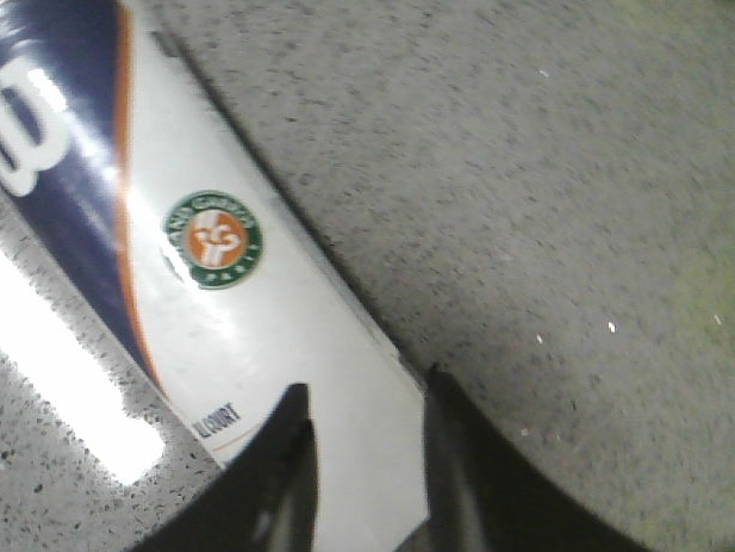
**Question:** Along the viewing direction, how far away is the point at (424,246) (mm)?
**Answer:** The depth is 267 mm.

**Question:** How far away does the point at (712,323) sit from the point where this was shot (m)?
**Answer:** 0.308 m, roughly.

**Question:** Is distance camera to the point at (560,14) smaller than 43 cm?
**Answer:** yes

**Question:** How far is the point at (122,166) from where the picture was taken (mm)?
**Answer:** Approximately 165 mm.

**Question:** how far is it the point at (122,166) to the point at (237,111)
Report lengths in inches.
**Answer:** Around 3.6 in.

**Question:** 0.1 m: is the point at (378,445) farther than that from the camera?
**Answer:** yes

